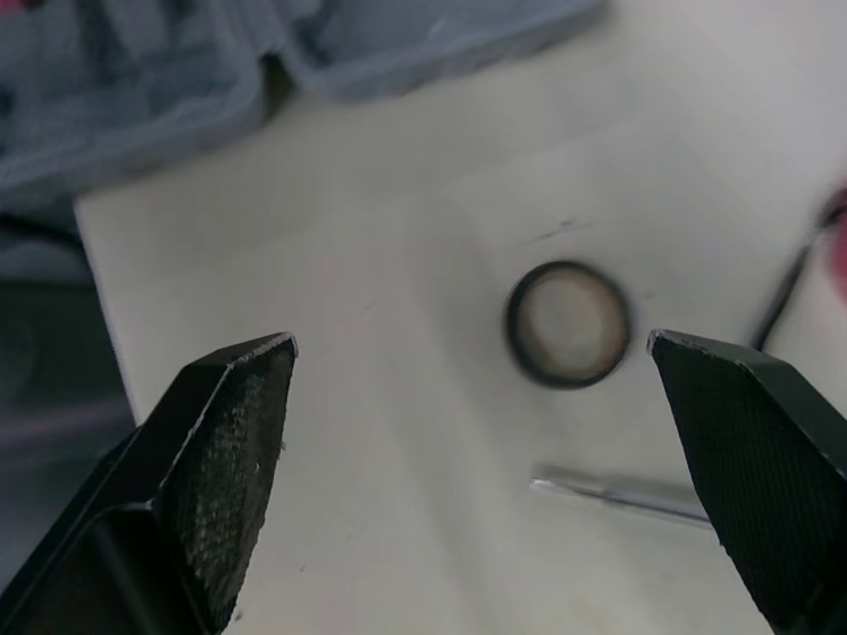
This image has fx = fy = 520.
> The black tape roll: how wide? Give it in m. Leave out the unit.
0.045
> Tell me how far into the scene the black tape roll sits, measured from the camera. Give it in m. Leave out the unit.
0.176
